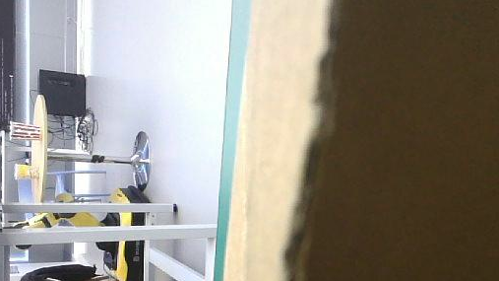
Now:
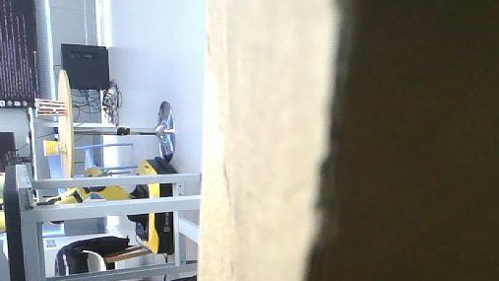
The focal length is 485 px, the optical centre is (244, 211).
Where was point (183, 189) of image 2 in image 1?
[156, 219]
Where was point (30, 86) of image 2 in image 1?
[3, 109]
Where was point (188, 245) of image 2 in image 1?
[158, 276]
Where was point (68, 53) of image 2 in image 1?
[45, 79]
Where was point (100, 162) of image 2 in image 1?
[71, 188]
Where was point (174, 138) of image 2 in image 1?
[149, 168]
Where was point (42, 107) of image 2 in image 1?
[17, 131]
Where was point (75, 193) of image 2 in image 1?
[44, 218]
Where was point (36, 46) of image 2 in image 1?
[13, 70]
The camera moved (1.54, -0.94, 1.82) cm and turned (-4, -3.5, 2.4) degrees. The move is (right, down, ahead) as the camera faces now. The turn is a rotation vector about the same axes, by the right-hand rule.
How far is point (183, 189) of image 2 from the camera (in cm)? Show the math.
Same point in image 1: (156, 219)
Lens distortion: small
Corrected for the turn = (156, 219) rotated by (4, 3.5, -2.4) degrees = (186, 188)
Disparity in x = 186 - 183 = 3 px, too small to triangulate
Depth by eye ≈ 350.4 cm
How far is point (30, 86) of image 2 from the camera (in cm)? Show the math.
Same point in image 1: (3, 109)
Lens distortion: small
Corrected for the turn = (3, 109) rotated by (4, 3.5, -2.4) degrees = (31, 86)
Disparity in x = 31 - 30 = 1 px, too small to triangulate
Depth by eye ≈ 525.3 cm
